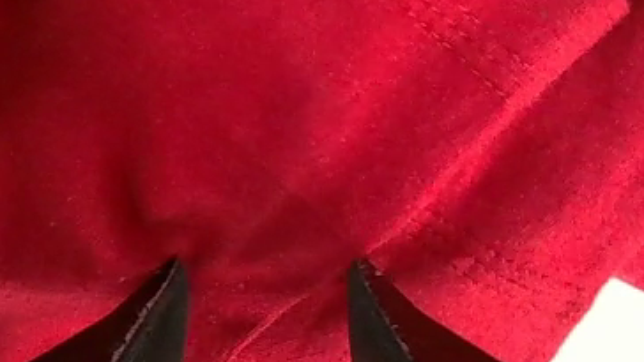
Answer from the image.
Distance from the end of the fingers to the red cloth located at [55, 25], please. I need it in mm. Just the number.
66

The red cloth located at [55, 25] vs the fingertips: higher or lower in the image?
higher

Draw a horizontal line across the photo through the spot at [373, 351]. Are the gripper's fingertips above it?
yes

